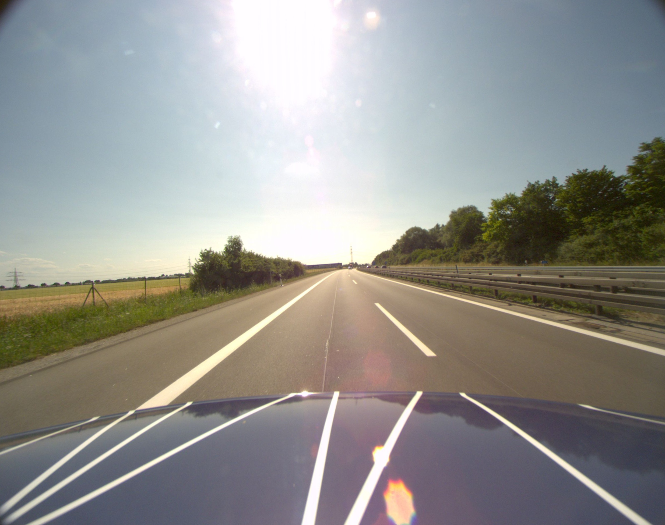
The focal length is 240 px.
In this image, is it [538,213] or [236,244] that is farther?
[538,213]

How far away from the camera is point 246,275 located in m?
22.6

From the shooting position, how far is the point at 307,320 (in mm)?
7710

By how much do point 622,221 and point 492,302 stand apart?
22.5 meters

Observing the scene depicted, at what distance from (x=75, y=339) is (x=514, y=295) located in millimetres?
13242

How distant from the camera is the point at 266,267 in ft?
83.9

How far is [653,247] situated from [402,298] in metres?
22.4

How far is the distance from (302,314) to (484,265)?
134 feet

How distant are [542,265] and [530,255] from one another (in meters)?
5.38

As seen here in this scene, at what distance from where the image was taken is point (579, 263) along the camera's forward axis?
24.0m

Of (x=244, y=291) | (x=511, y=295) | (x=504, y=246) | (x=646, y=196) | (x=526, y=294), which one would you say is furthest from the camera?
(x=504, y=246)

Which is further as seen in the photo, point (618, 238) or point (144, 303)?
point (618, 238)

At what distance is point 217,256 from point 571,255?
33.8 metres

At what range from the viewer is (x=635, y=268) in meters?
15.9

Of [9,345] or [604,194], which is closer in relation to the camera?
[9,345]

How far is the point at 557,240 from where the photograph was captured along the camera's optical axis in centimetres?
3035

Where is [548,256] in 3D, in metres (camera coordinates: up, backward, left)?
(0.61, -27.98, -24.92)

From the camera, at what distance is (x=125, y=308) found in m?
9.58

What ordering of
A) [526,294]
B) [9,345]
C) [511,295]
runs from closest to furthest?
[9,345] < [526,294] < [511,295]

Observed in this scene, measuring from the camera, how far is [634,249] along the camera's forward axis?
19602 millimetres

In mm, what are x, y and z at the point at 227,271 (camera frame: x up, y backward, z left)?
(-657, -17805, 7632)

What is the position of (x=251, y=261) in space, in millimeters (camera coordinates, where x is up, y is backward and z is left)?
(15, -23030, 7596)

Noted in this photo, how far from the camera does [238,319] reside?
8259 mm
